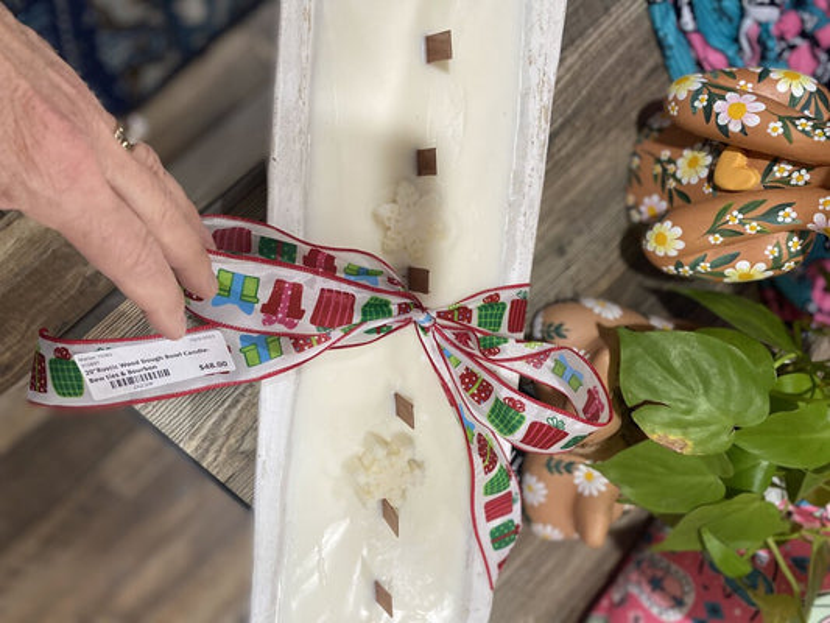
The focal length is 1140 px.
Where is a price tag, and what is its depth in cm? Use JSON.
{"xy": [153, 363], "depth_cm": 46.4}
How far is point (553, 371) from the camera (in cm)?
50.9
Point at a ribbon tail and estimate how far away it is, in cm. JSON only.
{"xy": [159, 376], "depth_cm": 46.6}
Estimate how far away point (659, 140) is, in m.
0.63
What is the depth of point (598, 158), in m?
0.66
